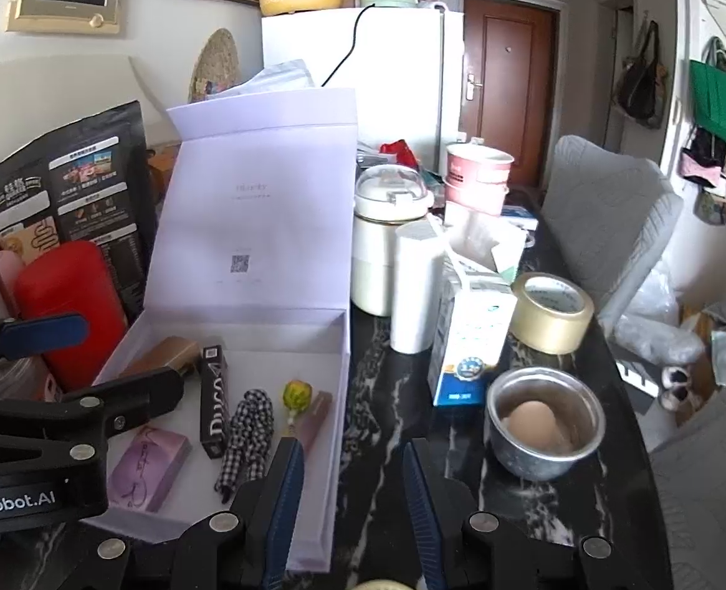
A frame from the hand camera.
> Camera distance of the purple palette @ [146, 468]? No need to be exact.
approx. 25 centimeters
> If I'm looking through this camera, how far away is the checked scrunchie @ [247, 436]? No need to be exact.
approx. 28 centimeters
> Depth comparison between the lollipop @ [296, 396] and the tape roll @ [553, 313]: which is farther?
the tape roll
> Along the viewing direction, how far away is the black carton @ [212, 396]? No need to be exact.
approx. 30 centimeters
> Check: the milk carton @ [463, 338] nearer than 70 centimeters to camera? Write 1 for yes and 0 for no.
1
> Looking at this photo, what's the depth of the egg @ [544, 422]? No need to be exact.
approx. 27 centimeters
